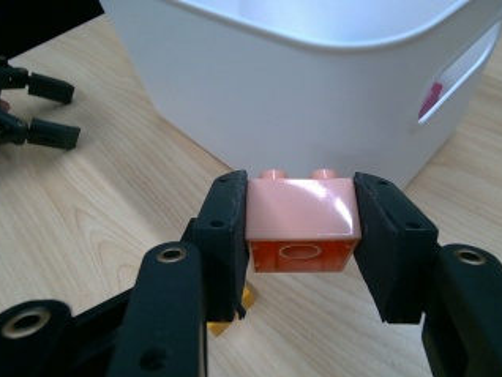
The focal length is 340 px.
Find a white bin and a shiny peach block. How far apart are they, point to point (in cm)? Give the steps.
White bin: pixel (291, 81), depth ≈ 14.4 cm
Shiny peach block: pixel (302, 216), depth ≈ 9.8 cm
Difference across the image ≈ 5.3 cm
Depth difference = 14.4 - 9.8 = 4.6 cm
Distance = √(difference across the image² + depth difference²) = √(5.3² + 4.6²) = 7.0 cm
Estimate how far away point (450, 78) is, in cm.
26.1
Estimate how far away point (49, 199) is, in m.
0.297
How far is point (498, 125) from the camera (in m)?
0.285
